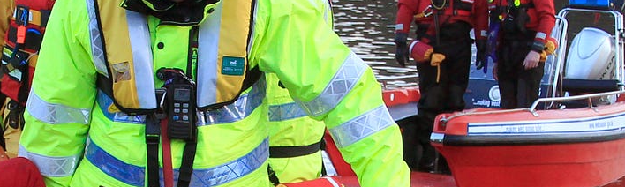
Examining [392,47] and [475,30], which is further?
[392,47]

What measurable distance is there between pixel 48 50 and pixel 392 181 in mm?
933

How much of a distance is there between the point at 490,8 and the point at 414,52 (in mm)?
769

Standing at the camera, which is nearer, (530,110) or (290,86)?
(290,86)

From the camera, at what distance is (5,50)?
4653mm

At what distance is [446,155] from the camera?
8.83m

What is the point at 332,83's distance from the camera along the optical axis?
10.2 feet

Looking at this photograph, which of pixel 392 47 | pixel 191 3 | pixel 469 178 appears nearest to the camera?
pixel 191 3

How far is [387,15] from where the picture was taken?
21.1m

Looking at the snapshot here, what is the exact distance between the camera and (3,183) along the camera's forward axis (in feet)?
10.8

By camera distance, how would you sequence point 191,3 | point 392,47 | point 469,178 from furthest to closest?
1. point 392,47
2. point 469,178
3. point 191,3

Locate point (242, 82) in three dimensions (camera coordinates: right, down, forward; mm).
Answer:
(-176, -28, 3135)

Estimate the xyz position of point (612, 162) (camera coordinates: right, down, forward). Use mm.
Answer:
(2354, 551, 10155)

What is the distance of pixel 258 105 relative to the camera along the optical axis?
10.8 feet

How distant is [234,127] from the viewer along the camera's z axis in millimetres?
3194

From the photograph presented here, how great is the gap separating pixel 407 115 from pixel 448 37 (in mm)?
763

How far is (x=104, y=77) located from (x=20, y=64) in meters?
1.60

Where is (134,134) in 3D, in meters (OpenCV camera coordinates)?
(-0.44, 0.10, 3.11)

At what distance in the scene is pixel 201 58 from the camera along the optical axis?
3.09 metres

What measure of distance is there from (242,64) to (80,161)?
55 centimetres

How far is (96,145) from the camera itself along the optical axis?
10.4 feet

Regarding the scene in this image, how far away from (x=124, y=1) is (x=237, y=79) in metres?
0.35

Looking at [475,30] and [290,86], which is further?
[475,30]
